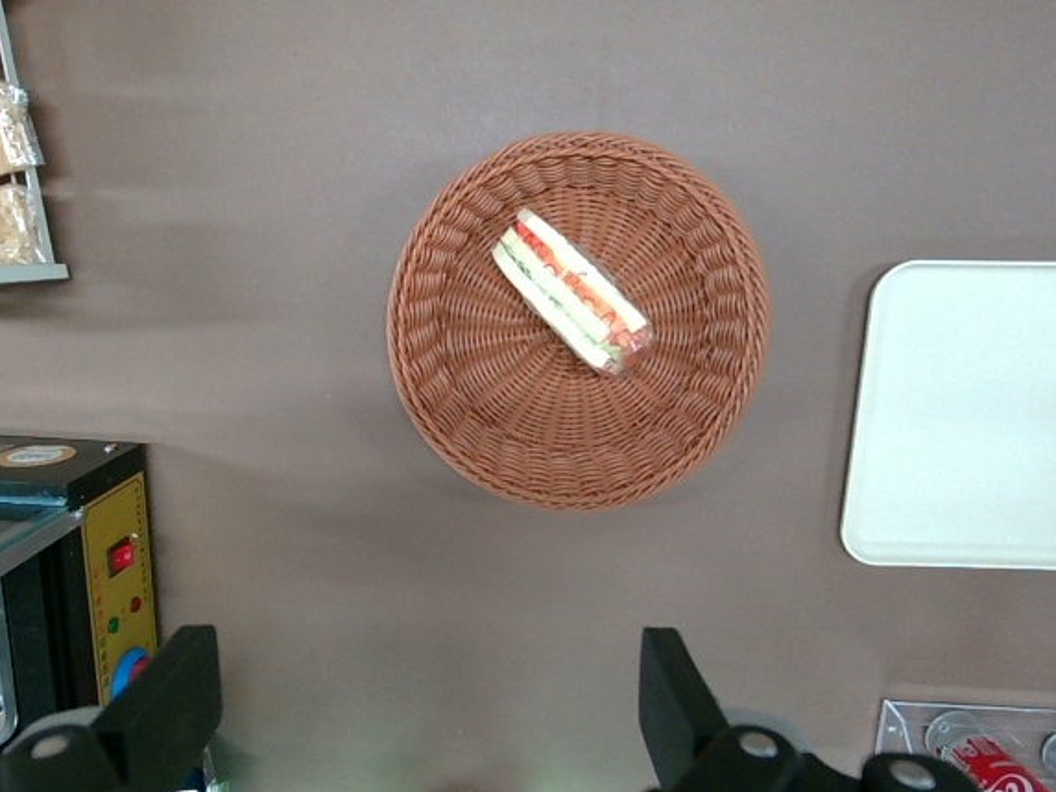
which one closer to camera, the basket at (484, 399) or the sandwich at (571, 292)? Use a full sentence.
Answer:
Of the basket at (484, 399) and the sandwich at (571, 292), the camera is closer to the sandwich.
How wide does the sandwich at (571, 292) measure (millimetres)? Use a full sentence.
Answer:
The sandwich at (571, 292) is roughly 51 mm across.
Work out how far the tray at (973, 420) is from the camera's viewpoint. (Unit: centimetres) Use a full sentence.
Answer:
The tray at (973, 420) is at a depth of 60.8 cm.
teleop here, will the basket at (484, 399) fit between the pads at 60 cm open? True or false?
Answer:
true
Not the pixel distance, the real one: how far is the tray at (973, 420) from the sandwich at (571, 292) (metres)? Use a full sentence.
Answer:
In the real scene, the tray at (973, 420) and the sandwich at (571, 292) are separated by 0.381 m, point to point.
